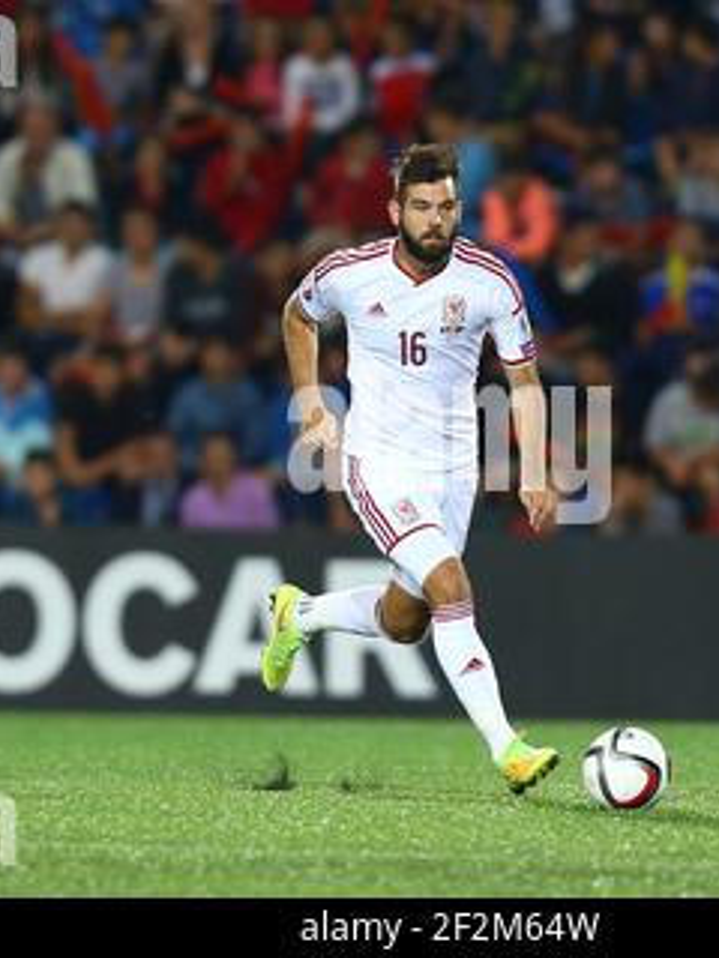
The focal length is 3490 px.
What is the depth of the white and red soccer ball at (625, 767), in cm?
1146.1
